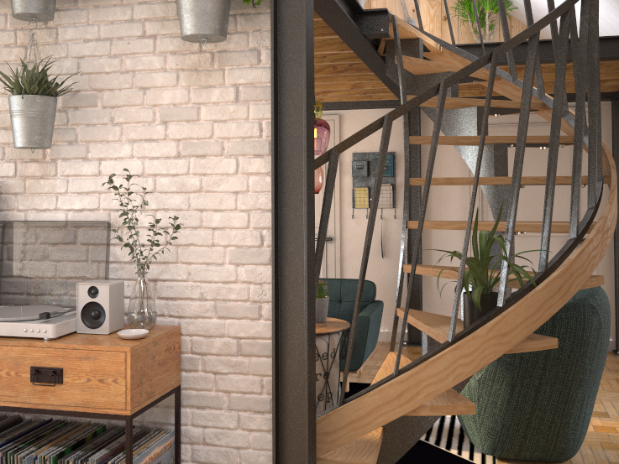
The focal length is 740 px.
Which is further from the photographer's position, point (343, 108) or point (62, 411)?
point (343, 108)

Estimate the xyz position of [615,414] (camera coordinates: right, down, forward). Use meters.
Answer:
(2.04, 1.21, 5.10)

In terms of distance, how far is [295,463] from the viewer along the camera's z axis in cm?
289

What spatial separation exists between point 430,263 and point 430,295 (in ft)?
1.06

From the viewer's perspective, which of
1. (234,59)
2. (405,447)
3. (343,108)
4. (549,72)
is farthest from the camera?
(343,108)

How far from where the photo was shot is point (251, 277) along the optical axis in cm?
293

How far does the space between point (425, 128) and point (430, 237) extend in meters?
1.09

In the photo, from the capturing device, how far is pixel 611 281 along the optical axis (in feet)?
23.2

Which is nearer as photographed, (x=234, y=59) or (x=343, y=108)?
(x=234, y=59)

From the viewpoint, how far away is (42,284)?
10.2ft

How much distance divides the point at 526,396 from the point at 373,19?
7.23ft

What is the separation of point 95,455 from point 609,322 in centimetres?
284

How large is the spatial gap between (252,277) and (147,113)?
79 centimetres

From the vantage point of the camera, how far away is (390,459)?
3451 millimetres

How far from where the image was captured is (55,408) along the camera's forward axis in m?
2.64

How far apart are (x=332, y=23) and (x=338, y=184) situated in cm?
394

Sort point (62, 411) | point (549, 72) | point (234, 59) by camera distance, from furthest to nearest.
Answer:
point (549, 72), point (234, 59), point (62, 411)

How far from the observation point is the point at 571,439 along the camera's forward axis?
4.13 m

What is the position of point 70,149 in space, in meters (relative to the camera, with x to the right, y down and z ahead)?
(-1.00, -0.35, 3.09)

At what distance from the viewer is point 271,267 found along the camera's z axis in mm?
2811

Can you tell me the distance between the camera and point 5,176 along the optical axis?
10.4ft

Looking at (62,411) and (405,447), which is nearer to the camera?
(62,411)

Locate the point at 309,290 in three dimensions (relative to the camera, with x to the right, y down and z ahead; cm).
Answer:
(0, 22, 282)
